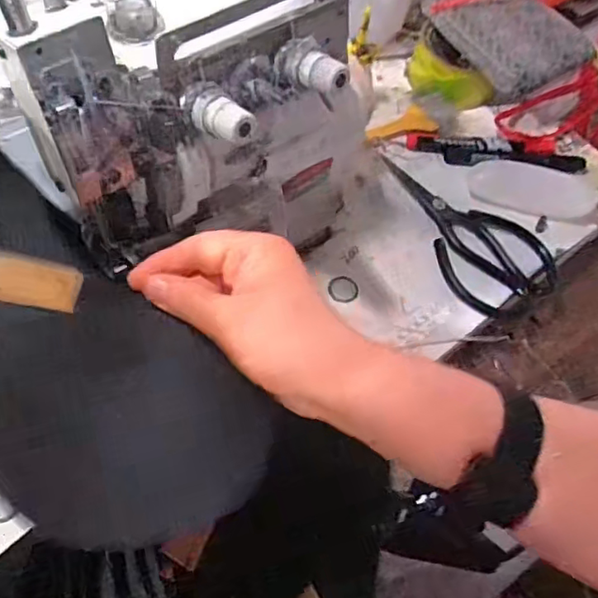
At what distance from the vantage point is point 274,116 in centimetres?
36.8

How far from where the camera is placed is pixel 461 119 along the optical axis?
0.599 meters

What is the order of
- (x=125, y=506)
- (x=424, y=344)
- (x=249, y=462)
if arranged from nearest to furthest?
(x=125, y=506) → (x=249, y=462) → (x=424, y=344)

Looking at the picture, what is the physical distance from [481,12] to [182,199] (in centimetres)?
38.8

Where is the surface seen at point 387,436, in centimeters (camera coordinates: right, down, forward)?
(4.5, 7.1, 30.6)

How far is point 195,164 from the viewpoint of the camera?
13.22 inches

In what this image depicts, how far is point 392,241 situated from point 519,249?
10.9 cm

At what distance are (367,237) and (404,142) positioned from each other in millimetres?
115

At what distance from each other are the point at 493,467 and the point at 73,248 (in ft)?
0.895

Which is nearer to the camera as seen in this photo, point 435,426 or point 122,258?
point 435,426

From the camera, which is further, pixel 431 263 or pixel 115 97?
pixel 431 263

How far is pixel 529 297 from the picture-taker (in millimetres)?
515

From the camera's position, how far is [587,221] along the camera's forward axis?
55.7 cm

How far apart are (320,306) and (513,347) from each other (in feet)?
0.999

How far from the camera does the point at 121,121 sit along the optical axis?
29.5cm

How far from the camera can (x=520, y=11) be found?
0.572 meters

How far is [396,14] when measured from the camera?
2.071ft

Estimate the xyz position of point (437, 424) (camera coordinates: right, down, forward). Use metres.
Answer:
(0.068, 0.062, 0.299)

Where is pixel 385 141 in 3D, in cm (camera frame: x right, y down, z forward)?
(8.2, -15.2, 57.9)

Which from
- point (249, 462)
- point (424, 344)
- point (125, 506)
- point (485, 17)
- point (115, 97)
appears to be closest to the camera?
point (115, 97)

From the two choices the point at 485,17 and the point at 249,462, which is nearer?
the point at 249,462

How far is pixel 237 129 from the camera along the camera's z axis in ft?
0.959

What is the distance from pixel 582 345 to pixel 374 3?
38.6 cm
